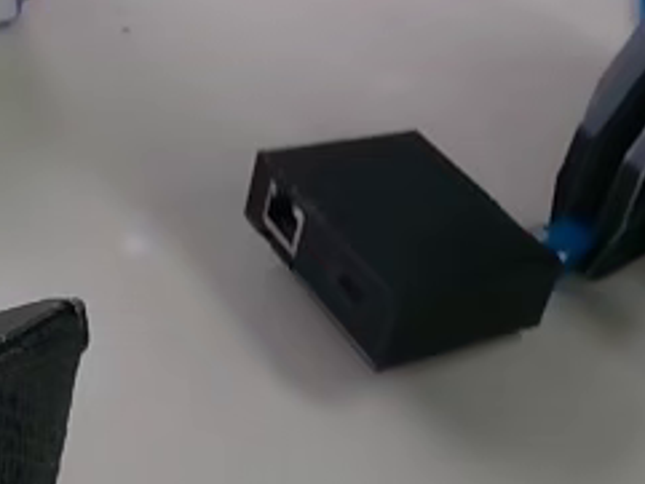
<question>how wide the small matte black box is (centimetres)? Just the number.</question>
<answer>5.6</answer>
<question>Along the viewing direction, how far away is the small matte black box (centimetres)? Just the number.</question>
<answer>20.4</answer>
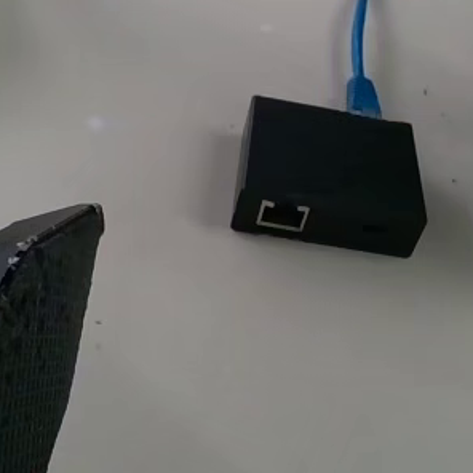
<question>Along the viewing direction, how far away is the small matte black box (centimetres)? Just the number.</question>
<answer>18.0</answer>
